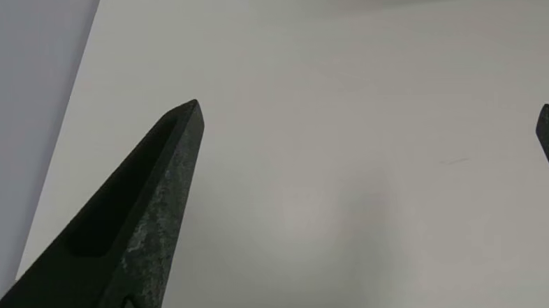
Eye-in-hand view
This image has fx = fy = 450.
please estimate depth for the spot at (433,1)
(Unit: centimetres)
The depth is 29.9 centimetres.
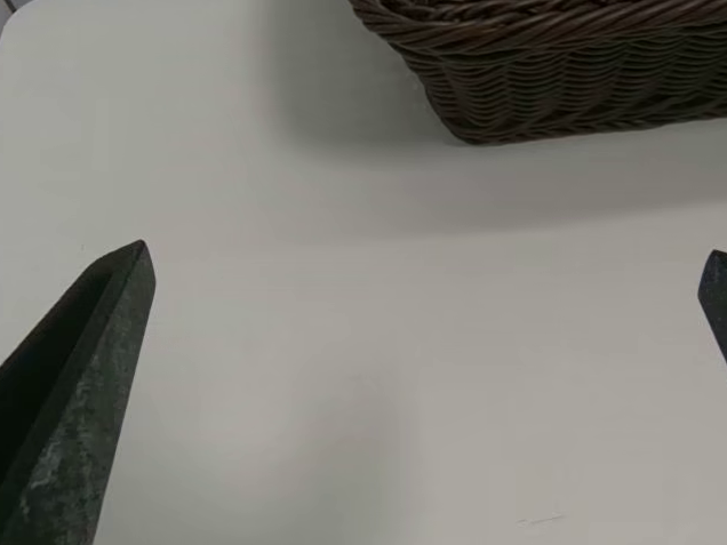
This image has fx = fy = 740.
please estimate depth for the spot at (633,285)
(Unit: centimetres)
The depth is 30.0 centimetres.
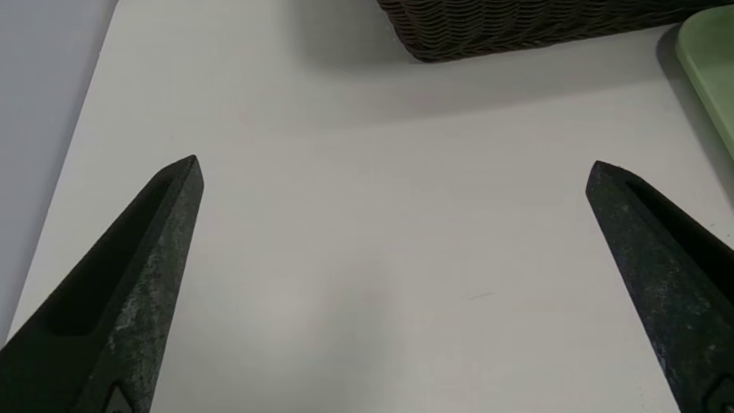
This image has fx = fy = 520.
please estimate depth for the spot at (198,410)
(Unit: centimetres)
The depth is 26.9 centimetres.
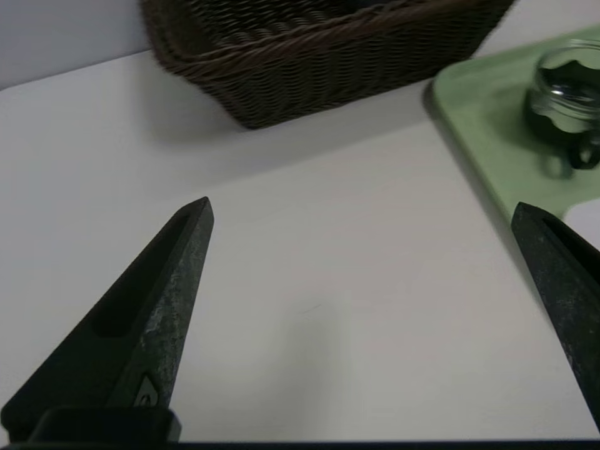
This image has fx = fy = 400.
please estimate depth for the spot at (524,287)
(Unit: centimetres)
The depth is 25.3 centimetres.
